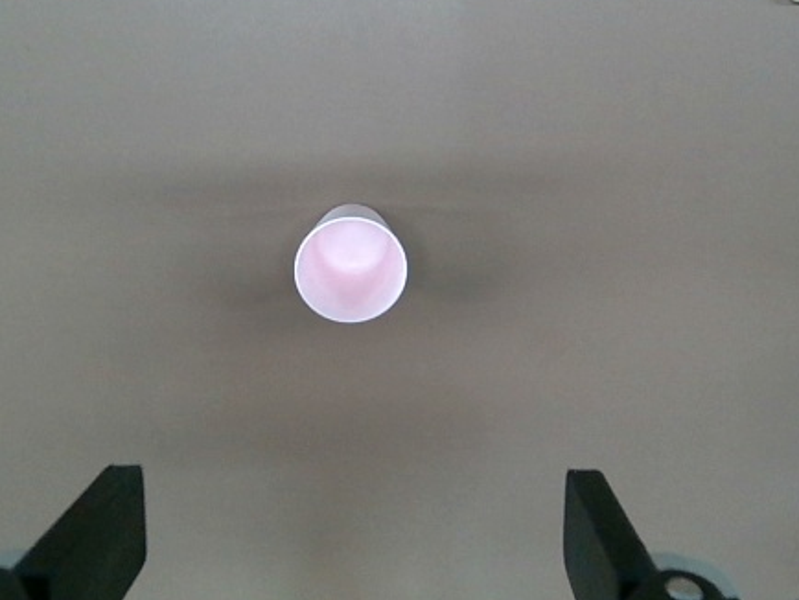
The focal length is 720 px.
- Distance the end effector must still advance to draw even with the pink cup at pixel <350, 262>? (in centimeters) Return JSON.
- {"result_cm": 39.0}
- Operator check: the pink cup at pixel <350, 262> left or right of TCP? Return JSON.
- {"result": "left"}
